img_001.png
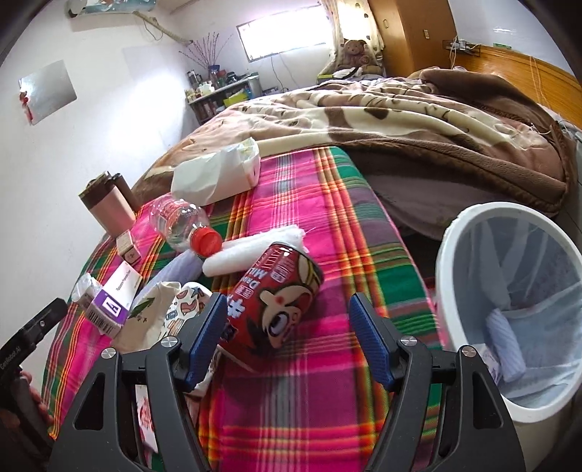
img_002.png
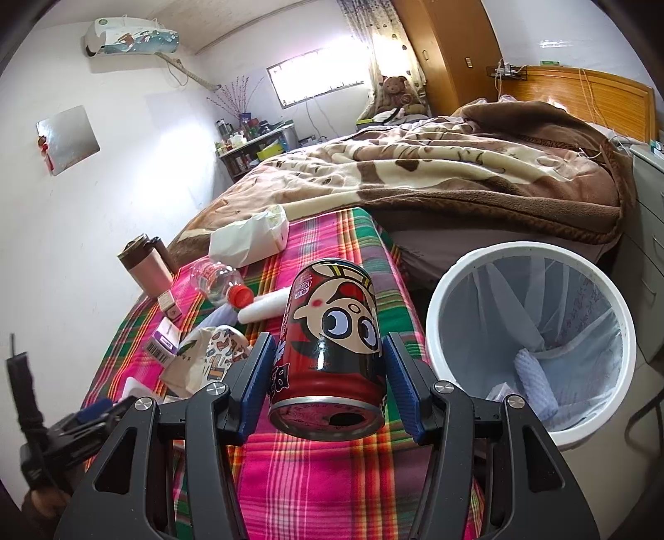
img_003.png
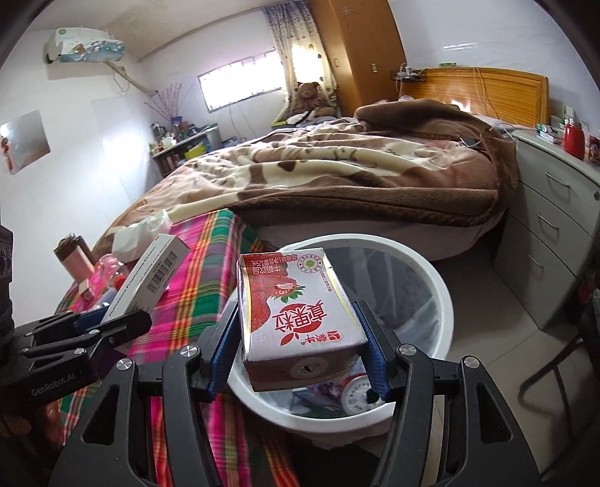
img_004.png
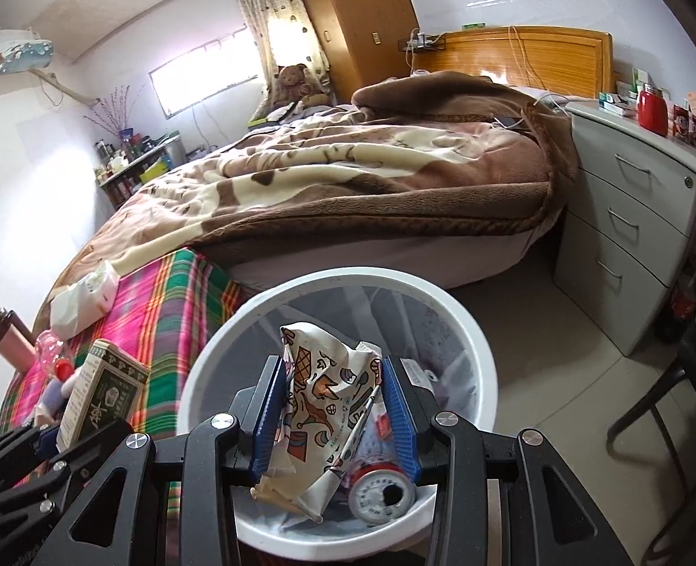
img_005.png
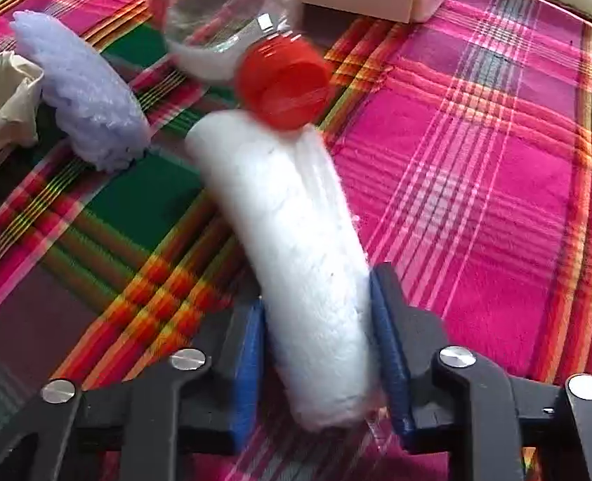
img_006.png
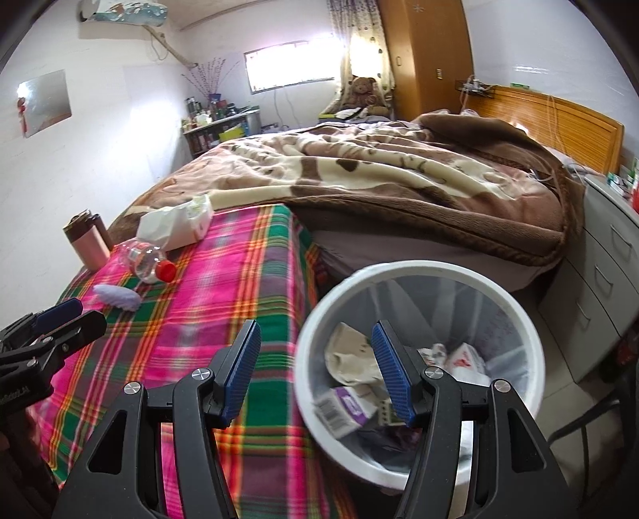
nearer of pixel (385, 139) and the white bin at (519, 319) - The white bin at (519, 319)
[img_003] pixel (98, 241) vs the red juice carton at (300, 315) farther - Pixel (98, 241)
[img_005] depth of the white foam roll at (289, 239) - 108 mm
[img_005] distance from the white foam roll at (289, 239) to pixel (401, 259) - 48 mm
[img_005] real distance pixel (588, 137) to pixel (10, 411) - 260 mm
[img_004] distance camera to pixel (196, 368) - 228 mm
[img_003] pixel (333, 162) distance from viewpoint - 627 mm
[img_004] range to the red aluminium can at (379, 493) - 173 mm
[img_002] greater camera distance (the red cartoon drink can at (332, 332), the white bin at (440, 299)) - The white bin
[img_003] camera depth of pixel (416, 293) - 243 mm
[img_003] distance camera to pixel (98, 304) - 278 mm
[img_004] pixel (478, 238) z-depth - 517 mm
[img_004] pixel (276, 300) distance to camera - 279 mm
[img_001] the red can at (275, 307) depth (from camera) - 133 mm
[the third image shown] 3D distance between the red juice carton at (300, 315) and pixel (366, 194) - 459 mm
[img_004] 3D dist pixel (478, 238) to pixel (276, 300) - 407 mm
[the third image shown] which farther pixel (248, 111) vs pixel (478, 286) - Pixel (248, 111)
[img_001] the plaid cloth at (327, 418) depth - 108 mm
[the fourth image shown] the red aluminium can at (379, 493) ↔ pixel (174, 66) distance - 2955 mm
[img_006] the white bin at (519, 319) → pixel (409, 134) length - 1013 mm
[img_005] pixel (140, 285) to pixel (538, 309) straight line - 131 mm
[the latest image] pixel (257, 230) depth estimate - 393 mm
